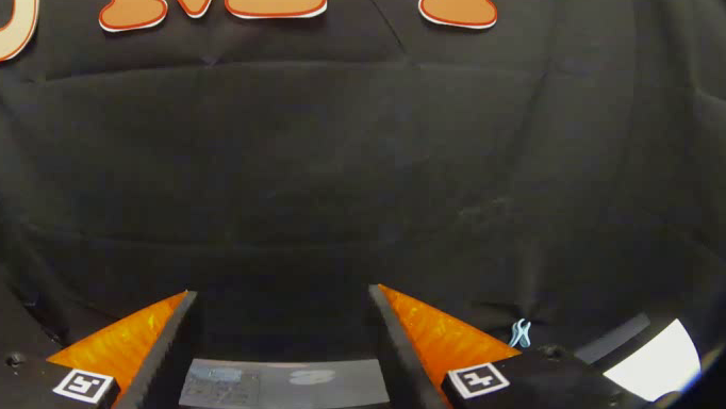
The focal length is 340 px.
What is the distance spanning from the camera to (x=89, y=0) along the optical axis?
1.035 ft

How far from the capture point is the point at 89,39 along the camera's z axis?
35.4cm

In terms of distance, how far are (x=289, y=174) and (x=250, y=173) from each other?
0.06 m

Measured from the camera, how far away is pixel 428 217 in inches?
26.48

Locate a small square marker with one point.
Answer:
[82, 386]

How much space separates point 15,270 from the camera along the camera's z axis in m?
0.55

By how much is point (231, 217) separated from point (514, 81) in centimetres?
60.0

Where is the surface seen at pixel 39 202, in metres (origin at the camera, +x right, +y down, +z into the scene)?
(-0.660, 0.033, 0.479)

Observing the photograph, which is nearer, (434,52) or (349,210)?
(434,52)

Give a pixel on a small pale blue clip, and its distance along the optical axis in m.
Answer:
(520,331), 1.032 m

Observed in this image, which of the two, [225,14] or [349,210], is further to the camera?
[349,210]

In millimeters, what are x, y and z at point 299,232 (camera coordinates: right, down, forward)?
(-114, 61, 623)

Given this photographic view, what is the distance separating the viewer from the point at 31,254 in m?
0.53

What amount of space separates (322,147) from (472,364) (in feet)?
1.62

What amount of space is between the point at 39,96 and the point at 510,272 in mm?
1158

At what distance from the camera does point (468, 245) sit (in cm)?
74.5

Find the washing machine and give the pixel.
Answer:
(282, 391)

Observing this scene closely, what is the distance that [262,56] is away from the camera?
1.472 feet

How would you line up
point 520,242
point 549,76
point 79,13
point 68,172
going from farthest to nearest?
point 520,242 → point 549,76 → point 68,172 → point 79,13

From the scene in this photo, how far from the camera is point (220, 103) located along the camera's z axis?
0.47m
